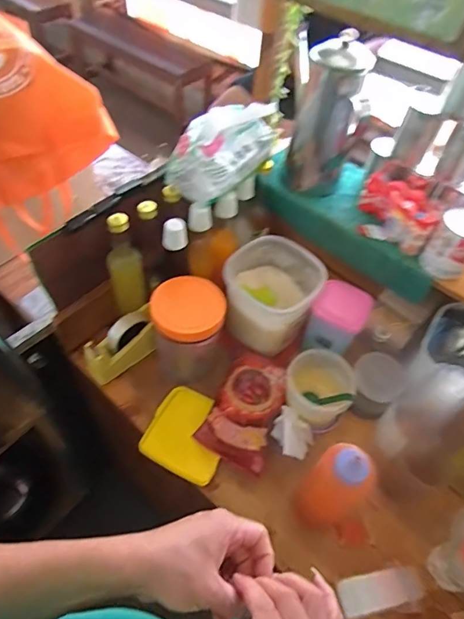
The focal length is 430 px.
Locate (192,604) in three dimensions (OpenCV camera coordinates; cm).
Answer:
(-3.2, 24.3, 36.3)

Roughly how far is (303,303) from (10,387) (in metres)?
0.624

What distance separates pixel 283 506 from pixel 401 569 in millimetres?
190

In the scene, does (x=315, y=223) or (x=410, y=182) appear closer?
(x=410, y=182)

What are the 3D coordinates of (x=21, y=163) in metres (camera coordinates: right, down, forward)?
(-0.468, -0.325, 0.928)

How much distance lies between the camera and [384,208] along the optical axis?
771 mm

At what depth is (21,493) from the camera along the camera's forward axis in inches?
52.22

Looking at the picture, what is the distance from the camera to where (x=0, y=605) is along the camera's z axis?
0.354m

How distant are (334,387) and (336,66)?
54.5cm

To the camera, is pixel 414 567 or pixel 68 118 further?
pixel 68 118

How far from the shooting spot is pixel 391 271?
790 millimetres

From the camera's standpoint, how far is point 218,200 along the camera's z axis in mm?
744

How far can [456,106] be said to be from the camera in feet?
2.178

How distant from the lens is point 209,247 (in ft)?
2.800

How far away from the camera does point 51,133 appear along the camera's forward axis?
0.928 meters

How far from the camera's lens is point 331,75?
0.688 metres

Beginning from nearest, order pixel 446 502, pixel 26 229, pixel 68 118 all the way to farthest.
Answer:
pixel 446 502, pixel 68 118, pixel 26 229

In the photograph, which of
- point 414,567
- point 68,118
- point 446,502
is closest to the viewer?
point 414,567

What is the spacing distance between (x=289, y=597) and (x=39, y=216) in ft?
3.125

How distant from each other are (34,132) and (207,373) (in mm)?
646

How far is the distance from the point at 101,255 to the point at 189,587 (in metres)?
0.568

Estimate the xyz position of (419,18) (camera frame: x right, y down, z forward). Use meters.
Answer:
(0.224, -0.347, 0.495)

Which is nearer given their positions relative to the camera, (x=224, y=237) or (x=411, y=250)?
(x=411, y=250)
